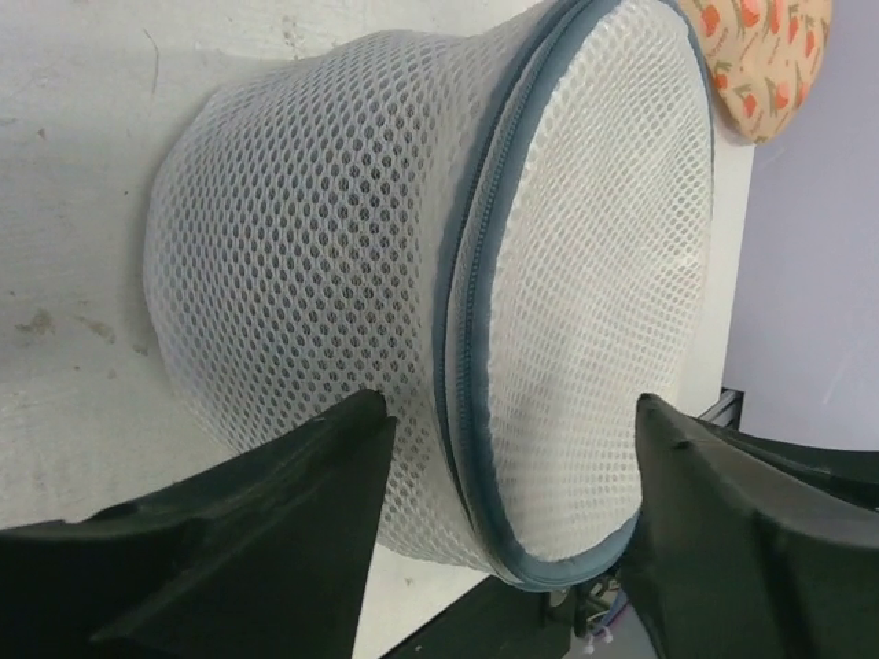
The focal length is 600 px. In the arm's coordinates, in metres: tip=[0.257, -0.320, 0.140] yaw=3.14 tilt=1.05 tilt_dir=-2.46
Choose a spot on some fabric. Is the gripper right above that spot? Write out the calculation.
Fabric: pixel (761, 35)
Where the gripper would land: (509, 404)
Offset right in the image ≈ 0.390 m
Offset up in the image ≈ 0.146 m
Image right, in the arm's axes = (cos(yaw), sin(yaw)) = (cos(3.14), sin(3.14)) = (-1.000, 0.002)
Image up, in the arm's axes = (-sin(yaw), cos(yaw)) = (-0.002, -1.000)
Move = offset right × image right + offset up × image up = 0.390 × (-1.000, 0.002) + 0.146 × (-0.002, -1.000) = (-0.390, -0.145) m
Goal = tip + move = (0.257, -0.320) + (-0.390, -0.145) = (-0.133, -0.465) m
Distance to move = √((-0.390)² + (-0.145)²) = 0.416 m
Lined up (within 0.02 m)? 0.416 ≥ 0.02, so no
